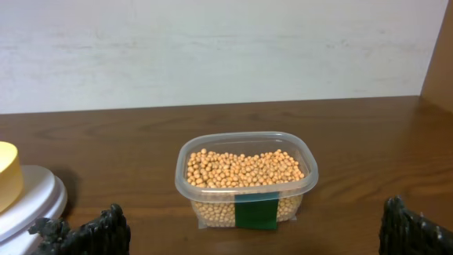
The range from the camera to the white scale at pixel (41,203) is two hundred eighty-four millimetres.
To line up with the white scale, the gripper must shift left.
